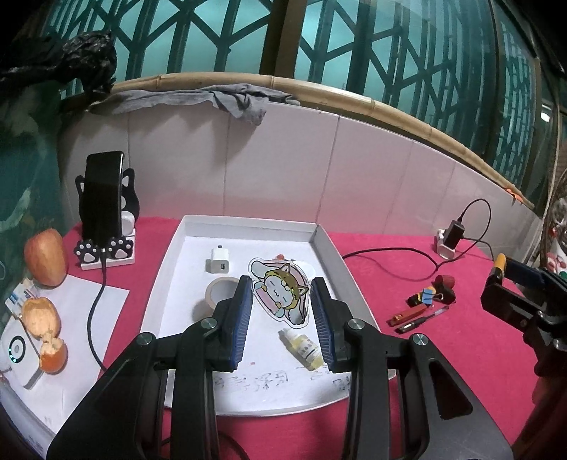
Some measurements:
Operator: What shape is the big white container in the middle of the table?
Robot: Rectangular with rounded corners
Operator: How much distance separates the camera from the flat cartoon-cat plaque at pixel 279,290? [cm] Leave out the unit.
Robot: 11.1
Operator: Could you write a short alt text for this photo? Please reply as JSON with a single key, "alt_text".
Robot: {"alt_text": "Black gripper fingers reach over a white tray holding a few small items on a pink-red tabletop, with a phone on a stand behind and tall patterned windows in the background."}
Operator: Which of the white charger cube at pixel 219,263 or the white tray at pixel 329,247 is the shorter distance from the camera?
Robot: white charger cube
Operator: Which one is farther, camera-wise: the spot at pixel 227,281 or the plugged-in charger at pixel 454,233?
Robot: plugged-in charger at pixel 454,233
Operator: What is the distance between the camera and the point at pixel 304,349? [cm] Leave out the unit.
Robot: 20.8
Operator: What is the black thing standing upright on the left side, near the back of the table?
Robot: A phone on a stand
